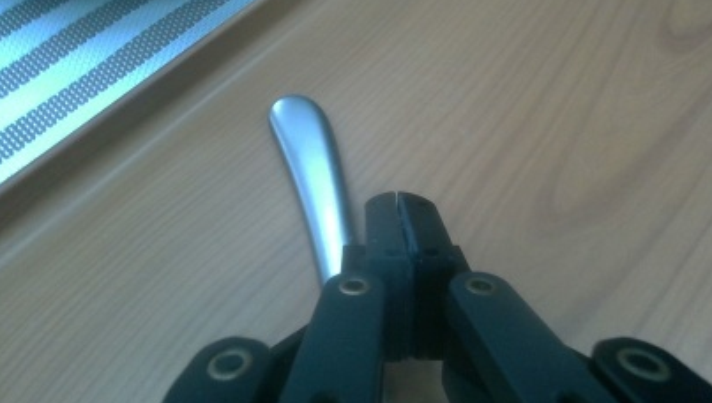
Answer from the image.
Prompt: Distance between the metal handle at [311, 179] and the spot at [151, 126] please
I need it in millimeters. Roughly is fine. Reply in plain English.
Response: 55 millimetres or so.

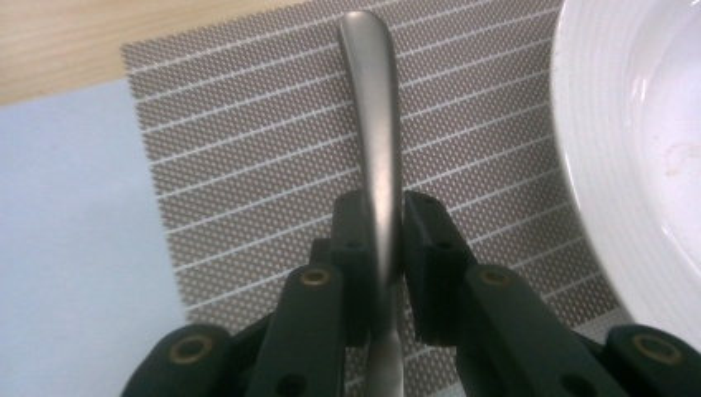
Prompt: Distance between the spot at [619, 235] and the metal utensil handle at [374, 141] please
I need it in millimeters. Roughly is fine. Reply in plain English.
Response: 68 millimetres or so.

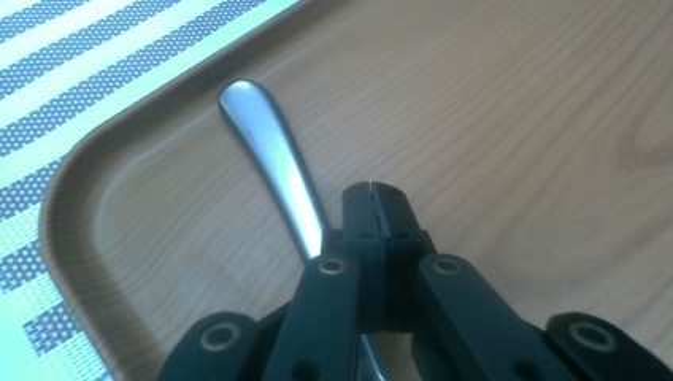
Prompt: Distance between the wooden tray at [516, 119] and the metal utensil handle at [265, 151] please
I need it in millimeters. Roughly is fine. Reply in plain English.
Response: 94 millimetres or so.

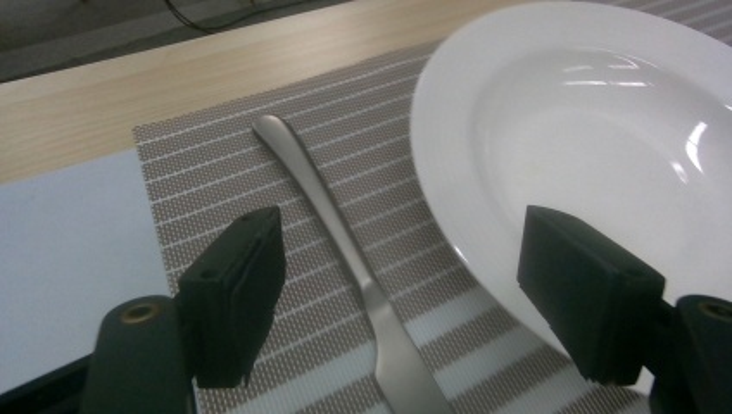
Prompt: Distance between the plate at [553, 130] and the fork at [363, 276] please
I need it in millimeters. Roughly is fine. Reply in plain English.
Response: 132 millimetres or so.

